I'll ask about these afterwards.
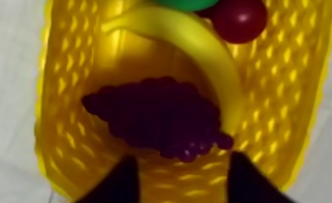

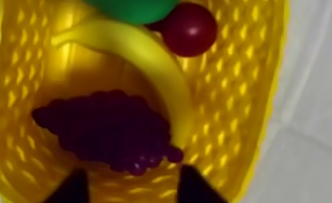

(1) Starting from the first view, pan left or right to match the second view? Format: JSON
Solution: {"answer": "right"}
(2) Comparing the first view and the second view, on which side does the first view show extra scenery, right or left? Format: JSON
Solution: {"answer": "left"}
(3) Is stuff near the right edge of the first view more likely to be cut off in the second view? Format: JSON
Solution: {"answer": "no"}
